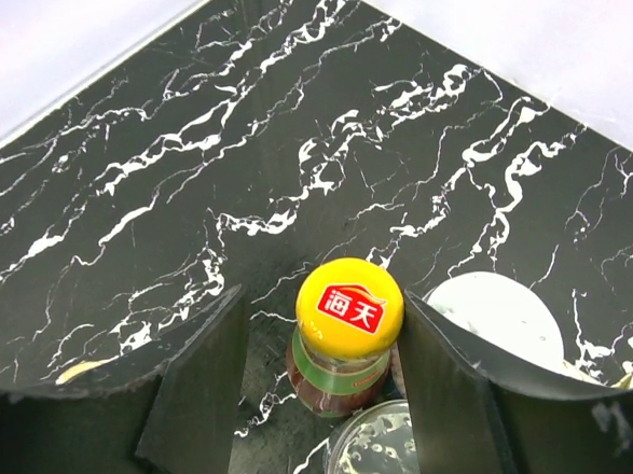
Say how far pixel (583, 359) is from pixel (566, 31). (Unit: meters) Tell me briefly. Answer: Roughly 0.266 m.
What is the distance between the camera and pixel (566, 31)? (Unit: meters) Tell me briefly. Answer: Roughly 0.350 m.
Looking at this photo, what's the depth of pixel (489, 150)? (Unit: meters) Tell me briefly. Answer: That's 0.382 m.
